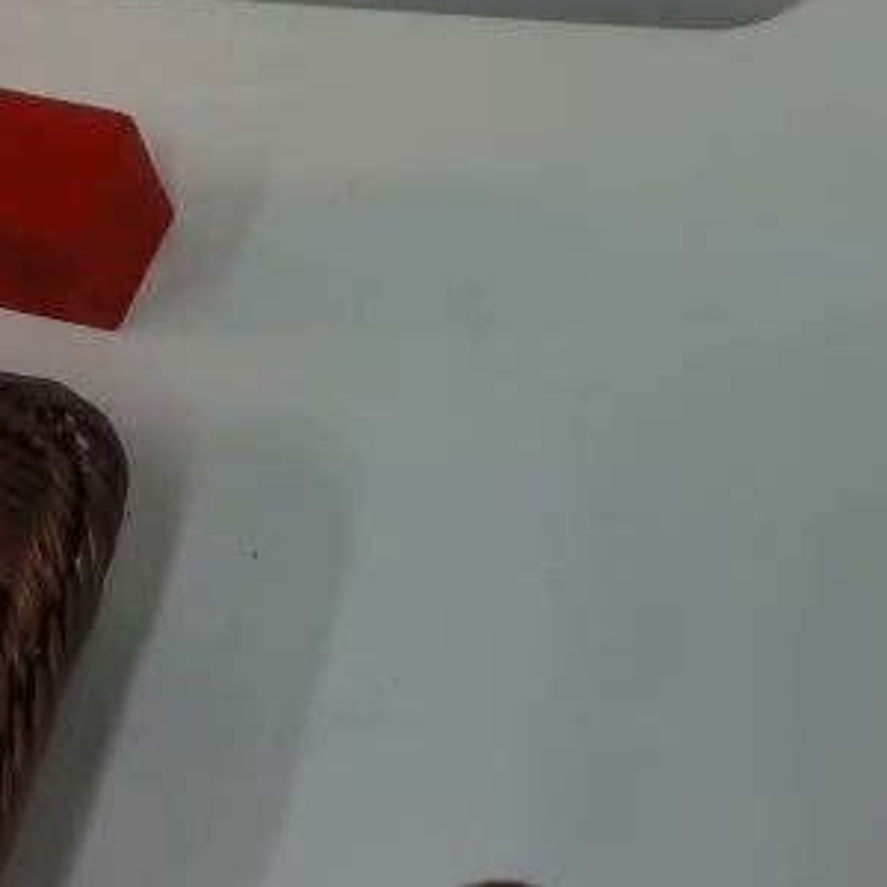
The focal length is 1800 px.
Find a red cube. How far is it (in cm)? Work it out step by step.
Position in the image: (48, 205)
Edge pixels: (2, 305), (101, 107)
Size in the image = sqrt((101 - 2)**2 + (305 - 107)**2) = 221 px
Physical size ~ 7.1 cm
Depth = focal length * physical size / size in the image = 1800 * 7.1 / 221 = 57.8 cm
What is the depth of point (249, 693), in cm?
50.7
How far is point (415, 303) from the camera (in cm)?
57.2
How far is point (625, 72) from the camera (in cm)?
61.5
